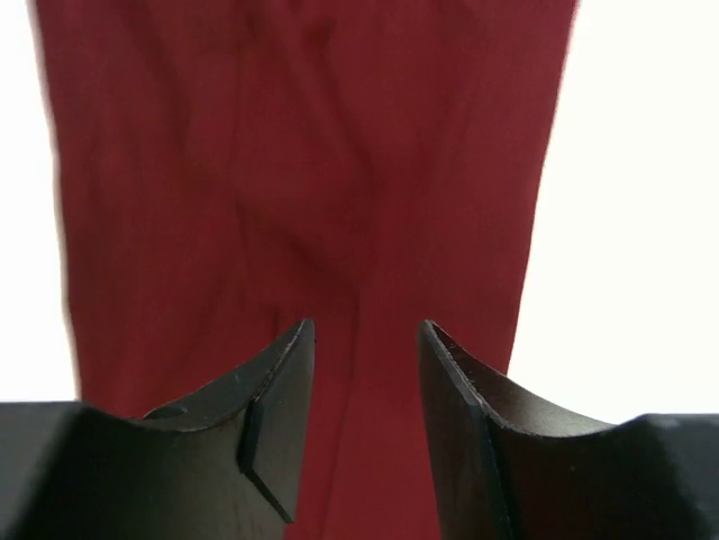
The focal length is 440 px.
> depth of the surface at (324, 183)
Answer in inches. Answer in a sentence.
In camera coordinates, the surface at (324, 183) has a depth of 8.9 inches.
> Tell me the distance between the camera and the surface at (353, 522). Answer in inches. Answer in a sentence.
From where the picture was taken, the surface at (353, 522) is about 10.6 inches away.
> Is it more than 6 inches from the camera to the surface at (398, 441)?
yes
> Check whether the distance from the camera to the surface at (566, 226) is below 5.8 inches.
no
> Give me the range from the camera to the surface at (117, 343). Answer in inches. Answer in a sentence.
The photo places the surface at (117, 343) at a depth of 10.0 inches.
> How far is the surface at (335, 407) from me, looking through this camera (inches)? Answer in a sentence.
The estimated depth of the surface at (335, 407) from the camera is 10.0 inches.
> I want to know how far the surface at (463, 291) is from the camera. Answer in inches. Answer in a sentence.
The surface at (463, 291) appears at a camera distance of 9.2 inches.
